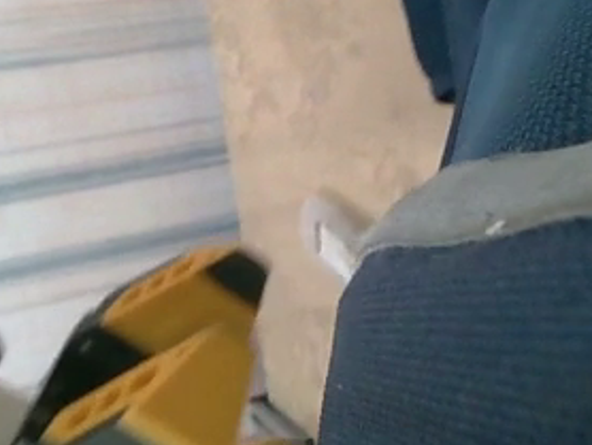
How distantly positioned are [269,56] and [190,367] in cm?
39.8

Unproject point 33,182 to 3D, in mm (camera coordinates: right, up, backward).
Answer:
(-231, 36, -745)

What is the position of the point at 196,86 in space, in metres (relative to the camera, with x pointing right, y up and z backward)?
(-0.093, 0.129, -0.786)

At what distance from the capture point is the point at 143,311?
12.30 inches

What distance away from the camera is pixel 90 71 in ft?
2.462

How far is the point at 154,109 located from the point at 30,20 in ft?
0.435

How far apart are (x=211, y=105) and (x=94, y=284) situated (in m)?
0.197

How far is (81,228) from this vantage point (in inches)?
30.15

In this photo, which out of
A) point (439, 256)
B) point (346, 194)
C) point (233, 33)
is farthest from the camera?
point (233, 33)

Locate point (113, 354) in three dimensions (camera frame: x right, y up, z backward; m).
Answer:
(-0.068, -0.049, -0.320)

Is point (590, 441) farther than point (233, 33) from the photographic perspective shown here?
No

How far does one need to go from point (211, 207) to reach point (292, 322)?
0.558 ft

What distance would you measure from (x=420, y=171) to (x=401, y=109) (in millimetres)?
36

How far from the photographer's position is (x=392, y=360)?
0.250 ft

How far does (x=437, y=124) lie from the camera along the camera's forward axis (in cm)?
41.8

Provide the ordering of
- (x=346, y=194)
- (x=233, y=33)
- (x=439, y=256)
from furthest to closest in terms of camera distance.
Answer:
(x=233, y=33) → (x=346, y=194) → (x=439, y=256)

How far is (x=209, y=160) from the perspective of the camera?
2.627 ft

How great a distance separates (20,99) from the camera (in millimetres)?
732

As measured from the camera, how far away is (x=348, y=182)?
530mm

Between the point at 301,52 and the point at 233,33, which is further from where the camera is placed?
the point at 233,33

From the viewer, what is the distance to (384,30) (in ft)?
1.471

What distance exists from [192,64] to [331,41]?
29.9cm

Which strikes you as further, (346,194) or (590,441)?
(346,194)
